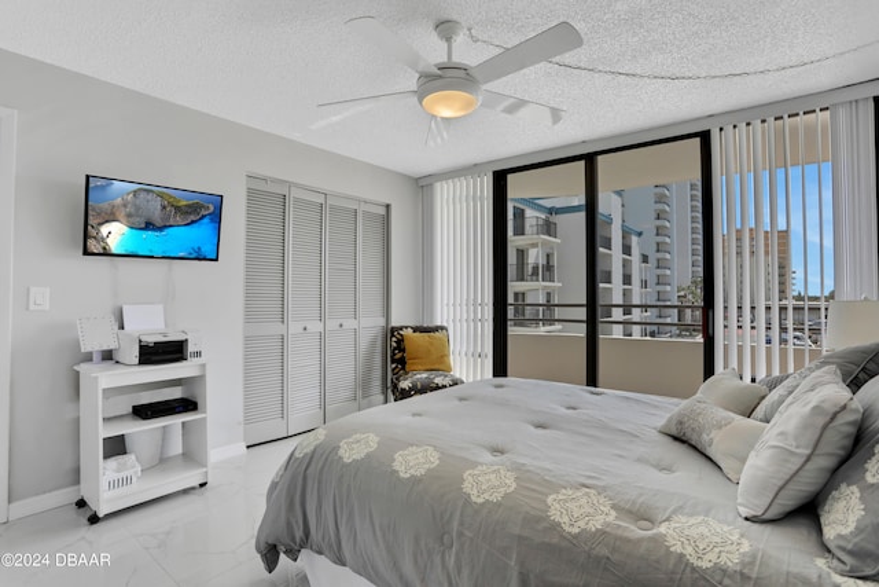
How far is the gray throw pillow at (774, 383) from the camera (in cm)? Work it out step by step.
Edge pixels: (765, 388), (792, 372)
Physical size ~ 12.7 cm
Size in pixels = sqrt((792 - 765)**2 + (388 - 372)**2) = 31 px
Focal length ~ 450 px
Depth = focal length * physical size / size in pixels = 450 * 12.7 / 31 = 184.4 cm
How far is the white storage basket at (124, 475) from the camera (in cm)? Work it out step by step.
Edge pixels: (102, 472), (141, 472)
Physical size ~ 21.6 cm
Size in pixels = 141 - 102 = 39 px
Depth = focal length * physical size / size in pixels = 450 * 21.6 / 39 = 249.2 cm
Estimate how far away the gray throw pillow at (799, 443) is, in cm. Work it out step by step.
Edge pixels: (841, 376), (741, 516)
Physical size ~ 38.9 cm
Size in pixels = sqrt((841 - 741)**2 + (516 - 376)**2) = 172 px
Depth = focal length * physical size / size in pixels = 450 * 38.9 / 172 = 101.8 cm
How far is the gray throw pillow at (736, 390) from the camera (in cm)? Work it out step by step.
Edge pixels: (707, 378), (756, 406)
Physical size ~ 21.8 cm
Size in pixels = sqrt((756 - 707)**2 + (406 - 378)**2) = 56 px
Depth = focal length * physical size / size in pixels = 450 * 21.8 / 56 = 175.2 cm
